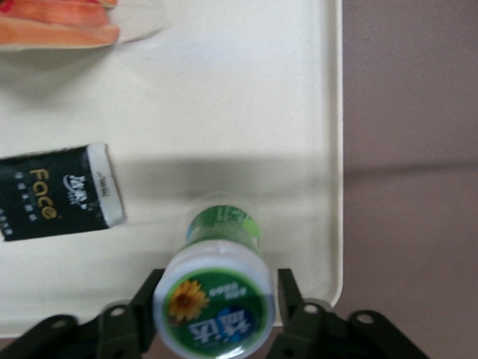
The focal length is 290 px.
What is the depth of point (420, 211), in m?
0.198
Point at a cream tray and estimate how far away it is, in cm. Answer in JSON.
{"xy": [246, 112], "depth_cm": 18.5}
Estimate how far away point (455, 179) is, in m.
0.191
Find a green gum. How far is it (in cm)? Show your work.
Location: (215, 307)
Edge pixels: (159, 281), (272, 281)
Apparent size = 272 − 159 = 113 px
Actual size ≈ 4.8 cm
Depth = focal length × actual size / apparent size = 290 × 4.8 / 113 = 12.3 cm
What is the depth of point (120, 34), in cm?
17.5
